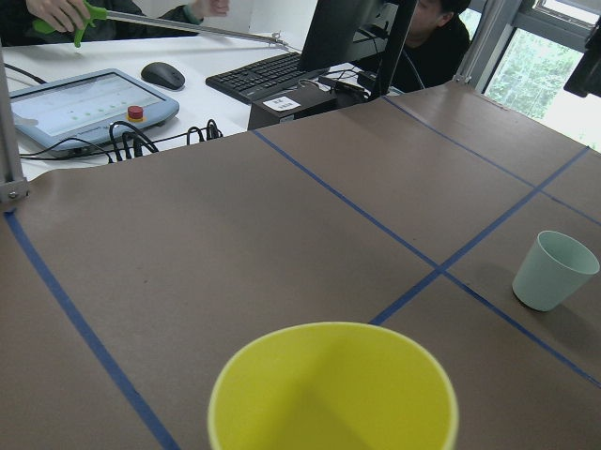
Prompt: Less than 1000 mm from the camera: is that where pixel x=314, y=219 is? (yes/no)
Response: yes

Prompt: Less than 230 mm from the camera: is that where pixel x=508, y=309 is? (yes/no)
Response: no

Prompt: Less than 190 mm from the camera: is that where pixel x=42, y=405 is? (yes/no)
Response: no

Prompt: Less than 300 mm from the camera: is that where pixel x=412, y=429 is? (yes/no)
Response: yes

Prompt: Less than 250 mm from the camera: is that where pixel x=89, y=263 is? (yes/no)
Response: no

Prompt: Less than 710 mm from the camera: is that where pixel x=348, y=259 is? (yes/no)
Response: yes

